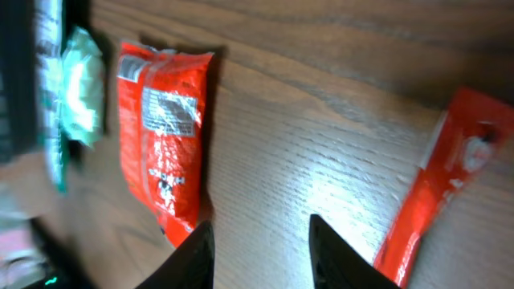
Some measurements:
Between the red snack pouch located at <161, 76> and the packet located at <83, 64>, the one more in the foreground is the red snack pouch.
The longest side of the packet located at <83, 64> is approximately 126 mm.
